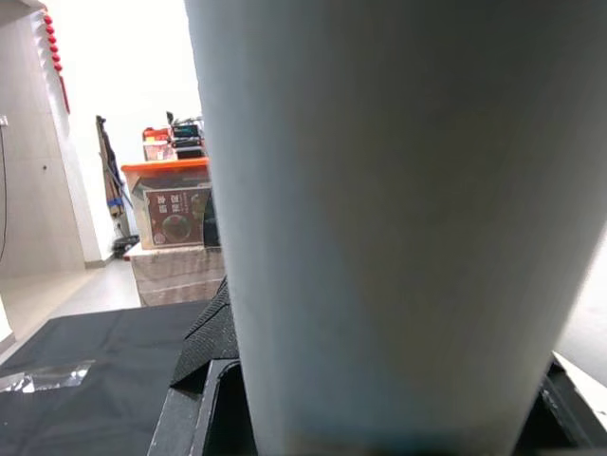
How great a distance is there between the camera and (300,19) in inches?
1.37

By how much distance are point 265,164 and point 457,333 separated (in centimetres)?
3.0

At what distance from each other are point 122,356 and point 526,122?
703 millimetres

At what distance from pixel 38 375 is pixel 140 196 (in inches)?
26.71

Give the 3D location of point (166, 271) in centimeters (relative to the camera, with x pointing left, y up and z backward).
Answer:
(42.4, -14.4, -117.7)

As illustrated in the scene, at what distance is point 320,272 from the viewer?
0.146ft

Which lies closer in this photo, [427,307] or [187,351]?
[427,307]

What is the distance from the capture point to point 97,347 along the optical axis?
0.65 meters

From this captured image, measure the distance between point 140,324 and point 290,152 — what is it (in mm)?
776

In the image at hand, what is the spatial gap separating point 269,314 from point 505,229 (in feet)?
0.10

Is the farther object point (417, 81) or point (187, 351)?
point (187, 351)

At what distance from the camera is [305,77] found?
0.04 meters

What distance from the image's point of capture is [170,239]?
3.927ft

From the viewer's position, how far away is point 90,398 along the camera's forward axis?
0.53 metres

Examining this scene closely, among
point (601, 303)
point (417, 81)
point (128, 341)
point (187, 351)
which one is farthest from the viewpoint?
point (128, 341)

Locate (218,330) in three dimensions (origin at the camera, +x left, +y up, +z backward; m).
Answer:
(0.016, -0.020, -0.074)

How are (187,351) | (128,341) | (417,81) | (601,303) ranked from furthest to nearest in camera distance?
1. (128,341)
2. (601,303)
3. (187,351)
4. (417,81)

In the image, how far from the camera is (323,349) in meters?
0.05

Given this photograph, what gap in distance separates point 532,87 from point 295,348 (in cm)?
4.0

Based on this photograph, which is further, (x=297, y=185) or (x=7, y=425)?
(x=7, y=425)

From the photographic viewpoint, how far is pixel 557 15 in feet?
0.10

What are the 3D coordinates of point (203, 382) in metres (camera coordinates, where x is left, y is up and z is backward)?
(0.017, -0.027, -0.065)

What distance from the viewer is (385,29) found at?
0.109 ft
